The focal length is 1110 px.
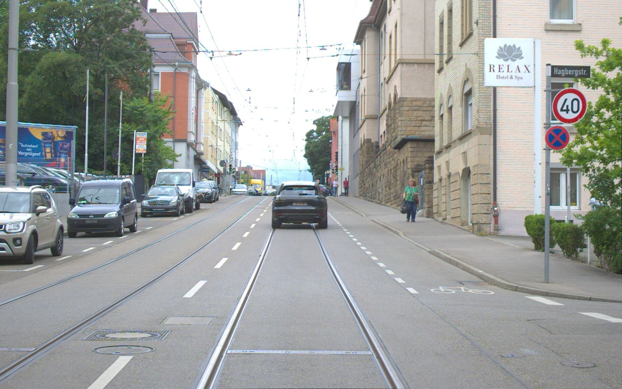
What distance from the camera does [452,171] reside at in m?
43.2

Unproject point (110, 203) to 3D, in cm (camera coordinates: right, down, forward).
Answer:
(-600, 38, 3351)

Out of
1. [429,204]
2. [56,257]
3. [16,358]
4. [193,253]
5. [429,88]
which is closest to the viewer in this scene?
[16,358]

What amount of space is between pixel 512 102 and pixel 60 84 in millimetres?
40871

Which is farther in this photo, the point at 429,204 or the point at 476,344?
the point at 429,204

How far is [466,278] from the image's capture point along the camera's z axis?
20.4 m

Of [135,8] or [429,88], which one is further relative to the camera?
[135,8]

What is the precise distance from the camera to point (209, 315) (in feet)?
43.4

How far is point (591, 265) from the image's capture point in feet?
73.1

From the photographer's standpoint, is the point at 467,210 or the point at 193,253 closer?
the point at 193,253

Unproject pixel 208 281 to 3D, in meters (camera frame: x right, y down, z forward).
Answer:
(-1.65, 1.49, 18.23)

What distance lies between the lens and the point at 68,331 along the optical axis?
11.6 metres

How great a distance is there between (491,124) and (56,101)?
39481mm

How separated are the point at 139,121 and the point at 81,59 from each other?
7.17 meters

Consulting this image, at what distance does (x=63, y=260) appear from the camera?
77.5 ft

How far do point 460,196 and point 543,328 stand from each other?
91.6ft

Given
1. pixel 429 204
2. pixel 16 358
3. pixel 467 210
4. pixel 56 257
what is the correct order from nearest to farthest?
pixel 16 358
pixel 56 257
pixel 467 210
pixel 429 204

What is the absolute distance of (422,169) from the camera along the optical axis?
5308 cm

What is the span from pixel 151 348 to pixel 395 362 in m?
2.39

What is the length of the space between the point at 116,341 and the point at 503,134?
25.4 metres

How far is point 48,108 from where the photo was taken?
69.4m

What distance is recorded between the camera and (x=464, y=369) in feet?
30.4

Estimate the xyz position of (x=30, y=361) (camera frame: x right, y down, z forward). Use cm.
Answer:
(-240, 147, 959)
